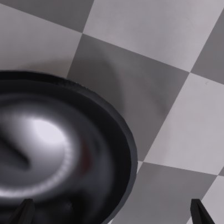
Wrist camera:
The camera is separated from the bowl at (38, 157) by 142 millimeters.
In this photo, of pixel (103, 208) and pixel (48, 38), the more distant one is pixel (103, 208).
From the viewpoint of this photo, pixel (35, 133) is 136 millimeters away.
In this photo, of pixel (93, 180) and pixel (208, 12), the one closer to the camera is pixel (208, 12).
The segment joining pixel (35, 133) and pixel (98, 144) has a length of 29 millimeters.
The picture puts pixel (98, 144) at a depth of 142 millimeters.
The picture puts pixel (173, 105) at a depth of 151 millimeters.
